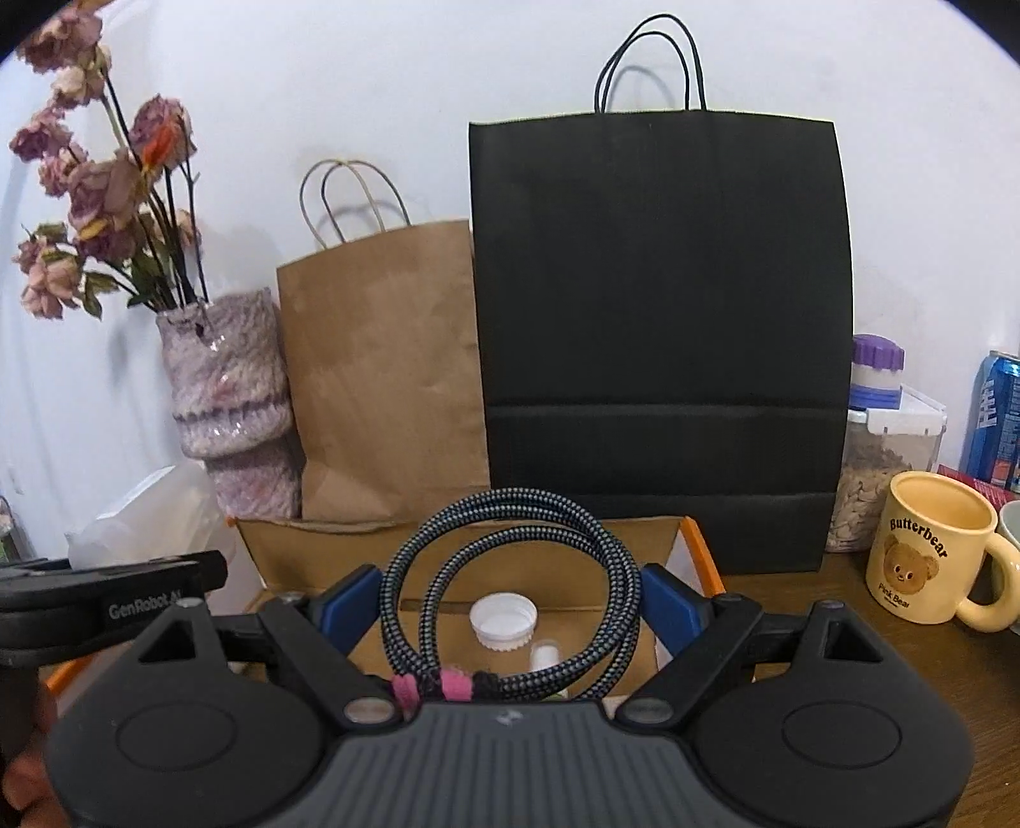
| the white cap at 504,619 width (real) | 0.040 m |
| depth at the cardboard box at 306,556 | 0.323 m |
